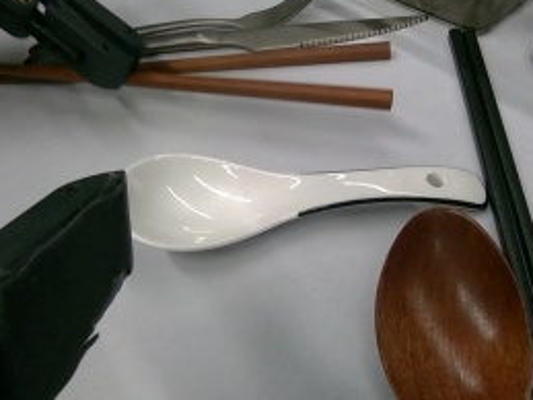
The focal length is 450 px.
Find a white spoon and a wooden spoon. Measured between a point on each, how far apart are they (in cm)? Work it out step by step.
White spoon: at (206, 201), depth ~ 16.4 cm
Wooden spoon: at (451, 320), depth ~ 12.8 cm
Gap in the image plane ~ 8.3 cm
Depth gap = 16.4 - 12.8 = 3.6 cm
Distance = sqrt(gap in the image plane**2 + depth gap**2) = sqrt(8.3**2 + 3.6**2) = 9.0 cm
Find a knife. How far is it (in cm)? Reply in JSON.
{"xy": [326, 34], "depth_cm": 24.3}
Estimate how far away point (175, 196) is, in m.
0.164
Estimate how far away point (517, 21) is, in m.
0.232
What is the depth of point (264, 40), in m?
0.246
